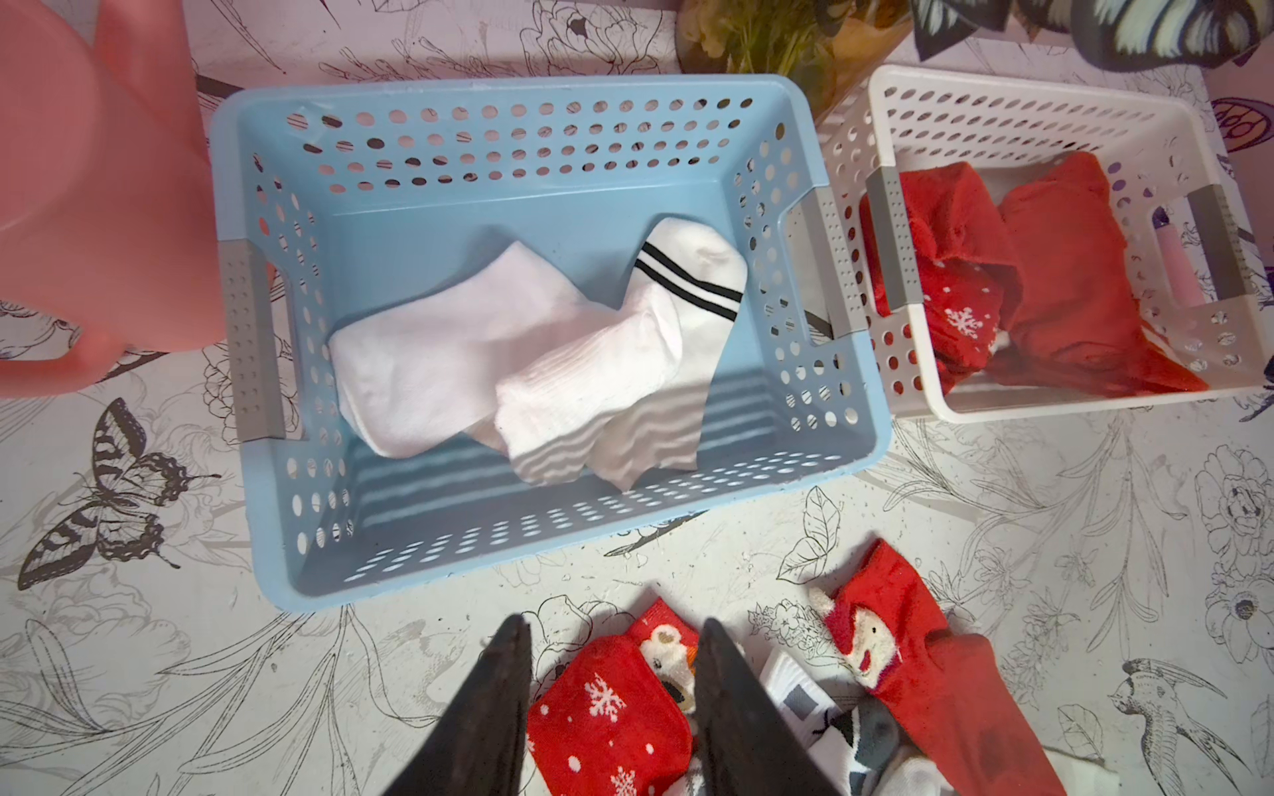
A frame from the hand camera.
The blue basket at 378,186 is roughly 28.7 centimeters across.
